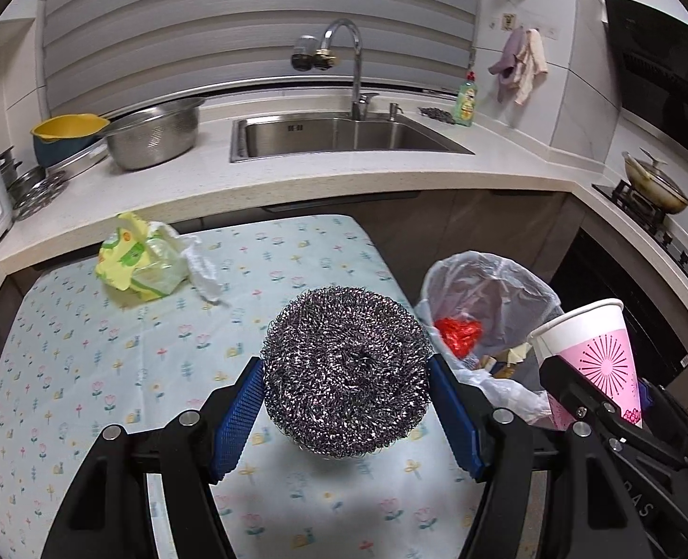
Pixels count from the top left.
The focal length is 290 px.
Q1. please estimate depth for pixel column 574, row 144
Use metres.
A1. roughly 0.744 m

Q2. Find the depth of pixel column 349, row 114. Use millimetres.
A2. roughly 859 mm

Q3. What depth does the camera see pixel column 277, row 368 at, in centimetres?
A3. roughly 10.9 cm

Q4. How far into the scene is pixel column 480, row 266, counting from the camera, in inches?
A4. roughly 16.5 in

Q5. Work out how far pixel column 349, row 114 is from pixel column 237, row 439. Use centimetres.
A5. roughly 98.4 cm

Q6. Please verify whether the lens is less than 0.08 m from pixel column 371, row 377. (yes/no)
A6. no

